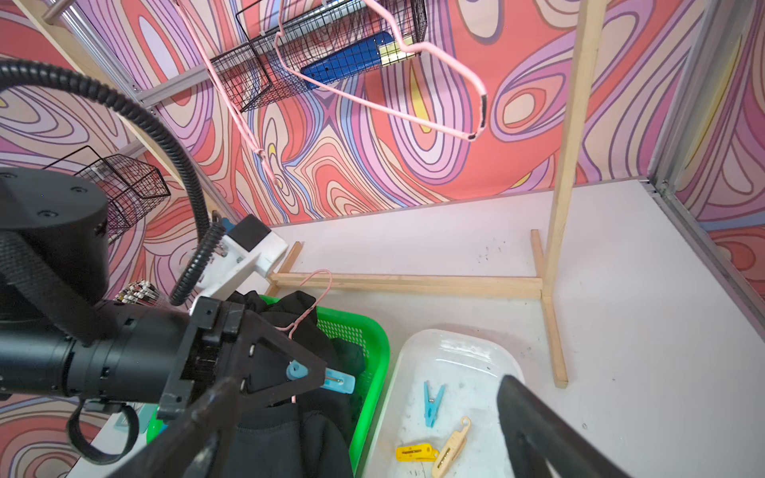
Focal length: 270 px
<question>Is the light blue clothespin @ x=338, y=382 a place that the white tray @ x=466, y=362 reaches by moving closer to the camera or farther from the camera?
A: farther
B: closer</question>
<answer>B</answer>
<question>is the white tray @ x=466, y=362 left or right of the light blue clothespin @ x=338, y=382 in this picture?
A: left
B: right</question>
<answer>B</answer>
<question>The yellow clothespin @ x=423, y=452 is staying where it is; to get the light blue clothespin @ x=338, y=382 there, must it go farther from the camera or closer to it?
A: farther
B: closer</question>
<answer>A</answer>
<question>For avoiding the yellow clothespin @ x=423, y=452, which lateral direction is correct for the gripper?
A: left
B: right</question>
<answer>A</answer>
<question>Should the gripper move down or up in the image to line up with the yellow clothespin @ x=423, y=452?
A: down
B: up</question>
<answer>A</answer>
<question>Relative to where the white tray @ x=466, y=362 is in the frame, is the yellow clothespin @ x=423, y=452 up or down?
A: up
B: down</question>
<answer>B</answer>
